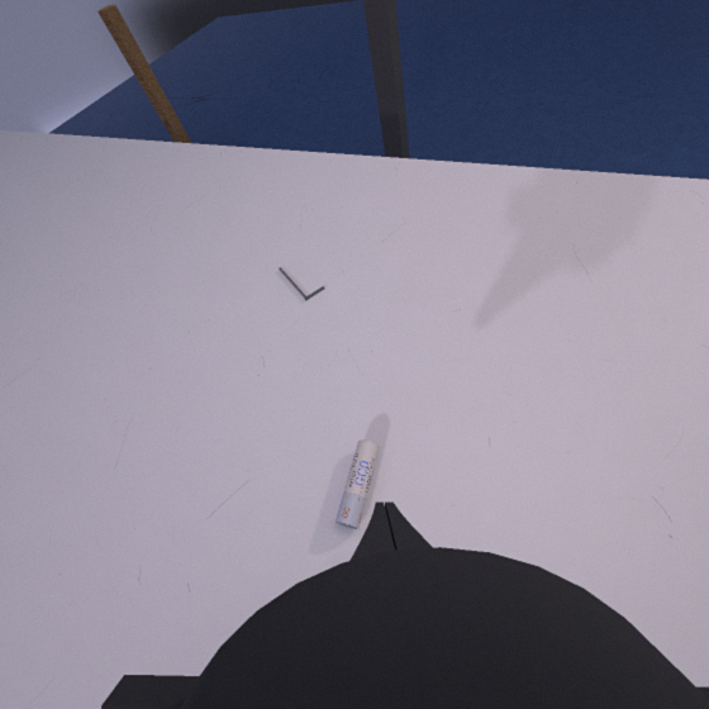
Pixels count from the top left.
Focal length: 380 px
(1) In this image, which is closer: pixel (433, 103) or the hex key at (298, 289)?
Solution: hex key at (298, 289)
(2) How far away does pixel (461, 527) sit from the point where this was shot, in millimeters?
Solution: 212
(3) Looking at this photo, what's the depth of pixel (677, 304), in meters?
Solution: 0.260
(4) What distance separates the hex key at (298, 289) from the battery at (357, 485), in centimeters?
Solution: 19.0
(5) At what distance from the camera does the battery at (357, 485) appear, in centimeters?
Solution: 22.3
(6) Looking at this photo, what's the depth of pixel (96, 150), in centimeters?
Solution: 63.9
